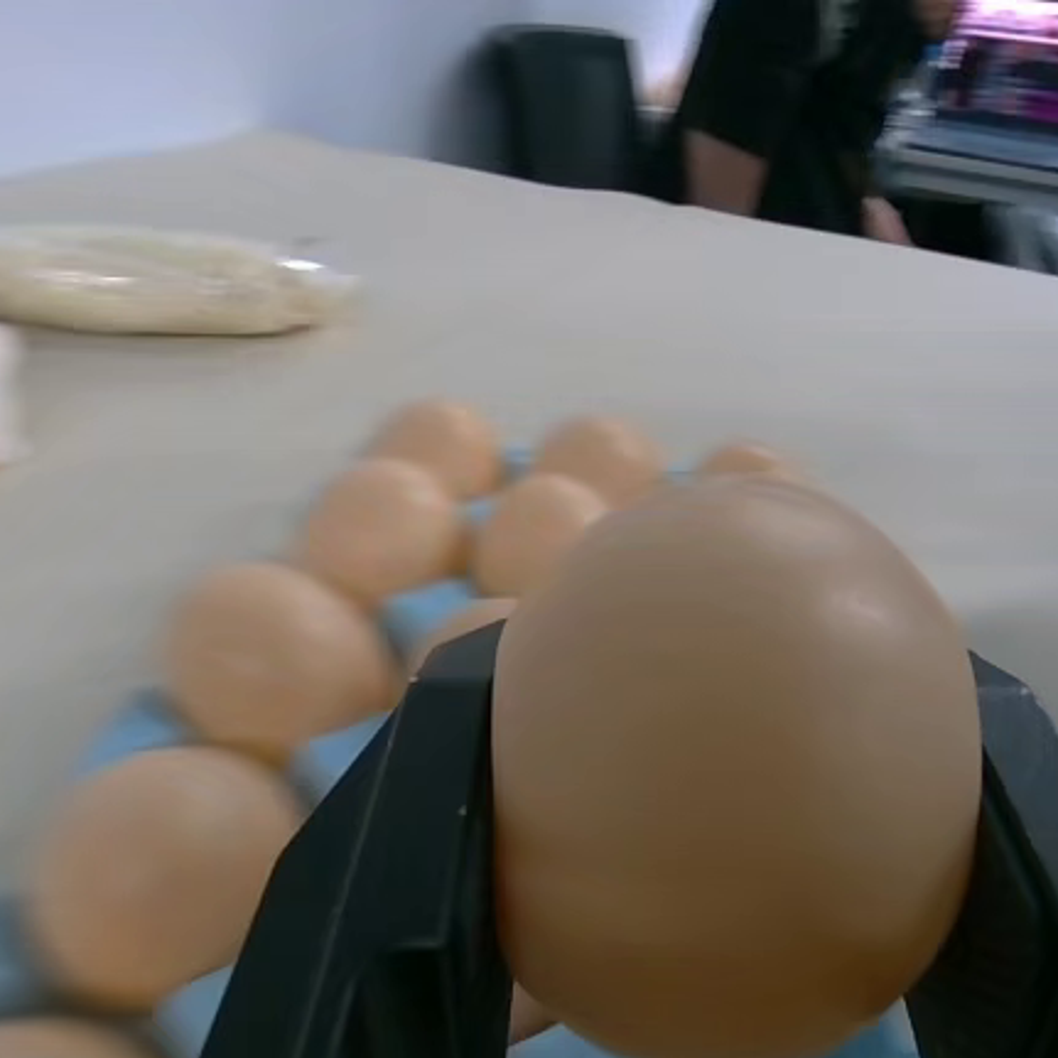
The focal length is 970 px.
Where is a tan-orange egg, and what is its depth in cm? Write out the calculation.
Position in the image: (146, 882)
Edge pixels: (89, 1002), (210, 750)
Size in the image = √((210 - 89)² + (1002 - 750)²) = 280 px
Actual size ≈ 4.0 cm
Distance from the camera = focal length · actual size / size in the image = 970 · 4.0 / 280 = 13.9 cm
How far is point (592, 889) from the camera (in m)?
0.07
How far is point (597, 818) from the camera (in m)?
0.07
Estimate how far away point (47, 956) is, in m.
0.14
